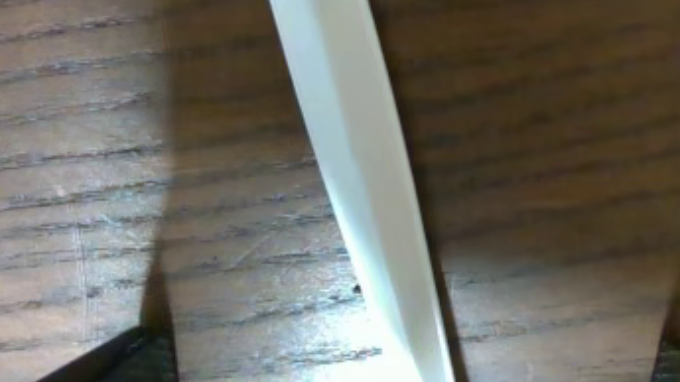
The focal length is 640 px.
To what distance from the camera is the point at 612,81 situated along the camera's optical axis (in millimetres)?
77

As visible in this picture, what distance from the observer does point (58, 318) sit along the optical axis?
101 millimetres

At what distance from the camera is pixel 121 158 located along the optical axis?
0.09 m

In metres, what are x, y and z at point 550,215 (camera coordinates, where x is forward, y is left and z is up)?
(0.085, -0.029, -0.003)

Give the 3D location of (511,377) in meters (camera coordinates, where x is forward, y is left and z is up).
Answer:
(0.097, -0.026, -0.028)

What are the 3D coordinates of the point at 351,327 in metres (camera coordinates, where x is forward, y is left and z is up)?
(0.096, -0.002, -0.020)

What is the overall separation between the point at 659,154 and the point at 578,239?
0.62 inches

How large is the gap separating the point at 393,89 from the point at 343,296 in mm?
32

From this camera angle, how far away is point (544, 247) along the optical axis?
0.09 m

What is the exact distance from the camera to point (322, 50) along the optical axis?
79 mm

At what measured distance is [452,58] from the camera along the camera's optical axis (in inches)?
3.07

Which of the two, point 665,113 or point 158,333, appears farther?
point 158,333

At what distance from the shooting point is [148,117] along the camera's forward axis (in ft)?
0.28

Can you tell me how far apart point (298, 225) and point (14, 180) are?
0.04 m

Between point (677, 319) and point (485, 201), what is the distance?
34 millimetres

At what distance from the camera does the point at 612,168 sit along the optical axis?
81mm

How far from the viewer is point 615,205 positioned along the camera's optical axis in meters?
0.08

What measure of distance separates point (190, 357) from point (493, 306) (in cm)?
4.6

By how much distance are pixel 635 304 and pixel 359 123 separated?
0.157 ft
